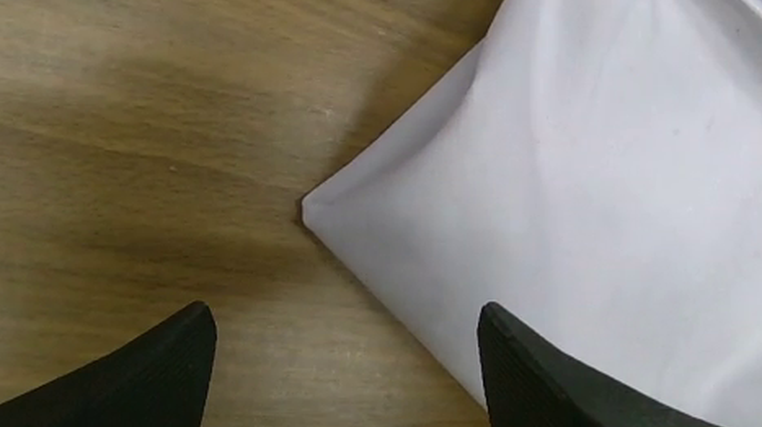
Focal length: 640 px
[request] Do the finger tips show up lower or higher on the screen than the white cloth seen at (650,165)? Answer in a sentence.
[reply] The finger tips are lower in the photo.
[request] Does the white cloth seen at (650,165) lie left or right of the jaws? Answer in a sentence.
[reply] Relative to my fingers, the white cloth seen at (650,165) is on my right.
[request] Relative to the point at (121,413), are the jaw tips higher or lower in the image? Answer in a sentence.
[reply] In the image, the jaw tips appear higher than the point at (121,413).
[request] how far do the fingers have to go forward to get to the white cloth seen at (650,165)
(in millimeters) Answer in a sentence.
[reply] The white cloth seen at (650,165) lies ahead of the gripper tips, along the gripper axis, by 66mm.
